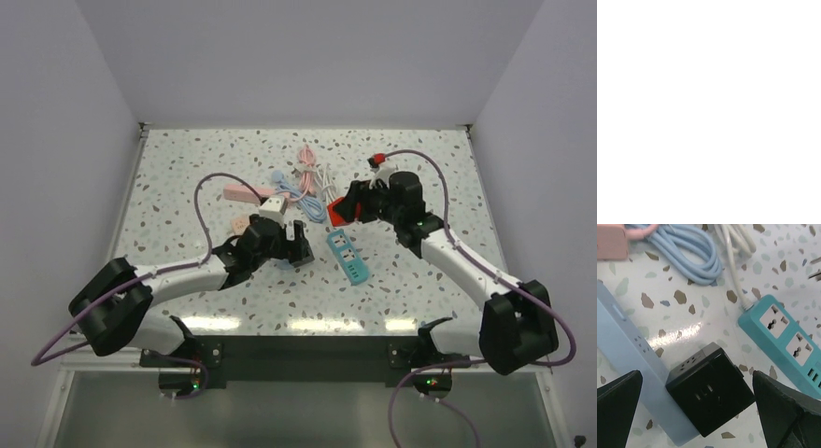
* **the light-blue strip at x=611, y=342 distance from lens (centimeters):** 16
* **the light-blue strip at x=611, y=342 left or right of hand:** left
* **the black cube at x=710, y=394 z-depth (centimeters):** 16
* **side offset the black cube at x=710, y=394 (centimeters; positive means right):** 1
